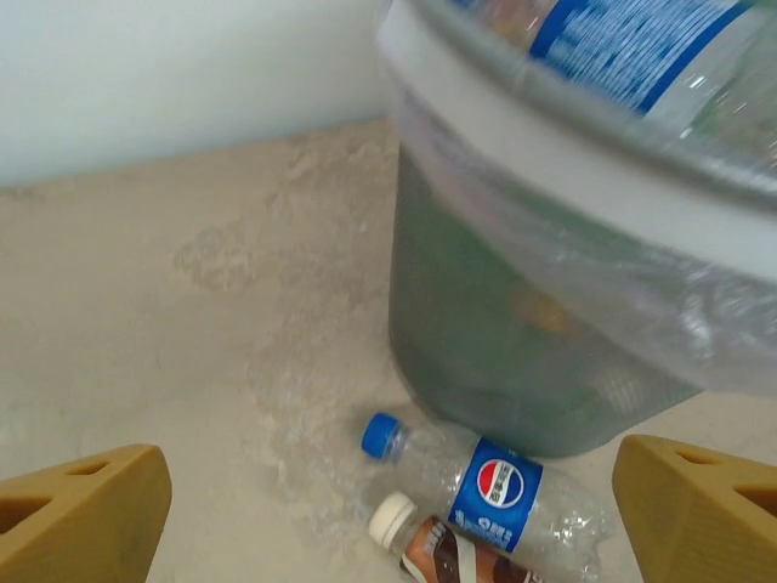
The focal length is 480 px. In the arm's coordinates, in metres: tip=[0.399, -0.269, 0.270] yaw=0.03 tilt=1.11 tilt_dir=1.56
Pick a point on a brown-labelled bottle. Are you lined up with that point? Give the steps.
Brown-labelled bottle: at (443, 559)
Spot straight below the gripper: below the picture
Error right in the picture: about 0.053 m
Error up in the picture: about 0.011 m
Picture right, in the arm's axes = (cos(yaw), sin(yaw)) = (cos(0.03), sin(0.03)) = (1.000, 0.030)
Picture up, in the arm's axes = (-sin(yaw), cos(yaw)) = (-0.030, 1.000)
Move = error right * picture right + error up * picture up = 0.053 * (1.000, 0.030) + 0.011 * (-0.030, 1.000) = (0.053, 0.013) m
Goal = tip + move = (0.399, -0.269) + (0.053, 0.013) = (0.452, -0.256) m
Length of the move = sqrt(0.053^2 + 0.013^2) = 0.055 m
Lined up (within 0.02 m)? 0.055 >= 0.02, so no
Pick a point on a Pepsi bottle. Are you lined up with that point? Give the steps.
Pepsi bottle: at (510, 492)
Spot straight below the gripper: below the picture
Error right in the picture: about 0.091 m
Error up in the picture: about 0.044 m
Picture right, in the arm's axes = (cos(yaw), sin(yaw)) = (cos(0.03), sin(0.03)) = (1.000, 0.030)
Picture up, in the arm's axes = (-sin(yaw), cos(yaw)) = (-0.030, 1.000)
Move = error right * picture right + error up * picture up = 0.091 * (1.000, 0.030) + 0.044 * (-0.030, 1.000) = (0.090, 0.047) m
Goal = tip + move = (0.399, -0.269) + (0.090, 0.047) = (0.489, -0.222) m
Length of the move = sqrt(0.090^2 + 0.047^2) = 0.102 m
Lined up (within 0.02 m)? 0.102 >= 0.02, so no
